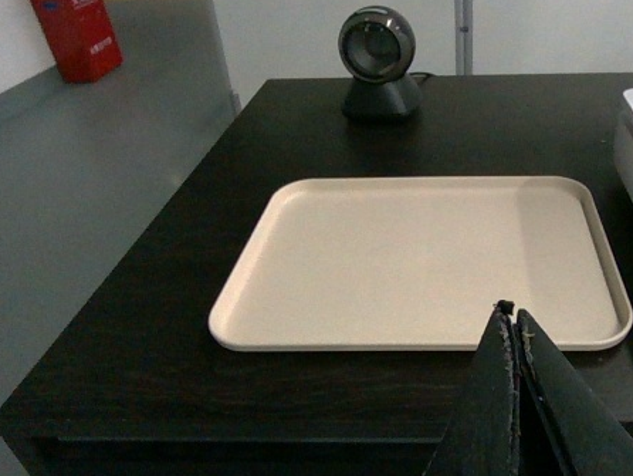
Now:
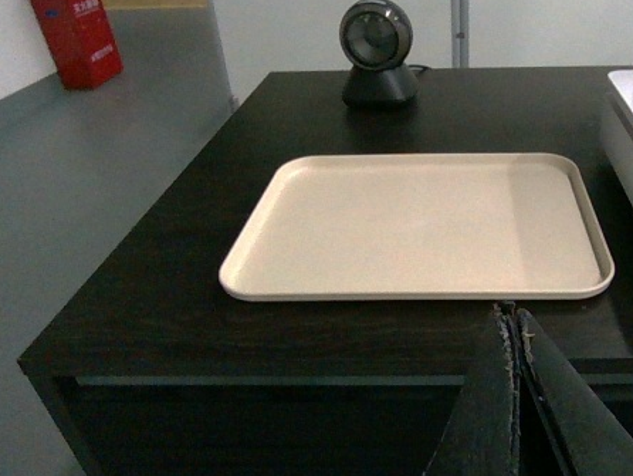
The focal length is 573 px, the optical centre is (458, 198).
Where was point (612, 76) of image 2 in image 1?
[626, 94]
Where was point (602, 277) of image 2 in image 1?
[620, 326]
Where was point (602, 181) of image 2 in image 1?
[617, 207]
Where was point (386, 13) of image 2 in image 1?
[387, 23]
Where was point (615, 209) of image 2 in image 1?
[631, 241]
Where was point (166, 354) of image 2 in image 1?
[151, 414]
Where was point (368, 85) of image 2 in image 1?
[369, 98]
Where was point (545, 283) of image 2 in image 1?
[558, 330]
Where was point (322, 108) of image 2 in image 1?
[321, 122]
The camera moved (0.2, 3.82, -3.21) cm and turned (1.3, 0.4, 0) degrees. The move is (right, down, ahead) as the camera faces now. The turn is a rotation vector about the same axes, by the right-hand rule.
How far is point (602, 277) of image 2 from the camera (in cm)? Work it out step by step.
Same point in image 1: (620, 326)
Lens distortion: small
Without the rotation = (620, 326) rotated by (-1.3, -0.4, 0) degrees = (617, 339)
Parallax in y = 339 - 277 = 62 px
Pixels from centre = 339 - 198 = 141 px
Depth = (focal length * move down - pixels from centre * move ahead) / parallax = (573 * 3.82 - 141 * (-3.21)) / 62 = (2188.86 - (-452.61)) / 62 = 2641.47 / 62 = 42.6 cm
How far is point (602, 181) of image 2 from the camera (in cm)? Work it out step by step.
Same point in image 1: (617, 207)
Lens distortion: small
Without the rotation = (617, 207) rotated by (-1.3, -0.4, 0) degrees = (613, 220)
Parallax in y = 220 - 181 = 39 px
Pixels from centre = 220 - 198 = 22 px
Depth = (focal length * move down - pixels from centre * move ahead) / parallax = (573 * 3.82 - 22 * (-3.21)) / 39 = (2188.86 - (-70.62)) / 39 = 2259.48 / 39 = 57.9 cm
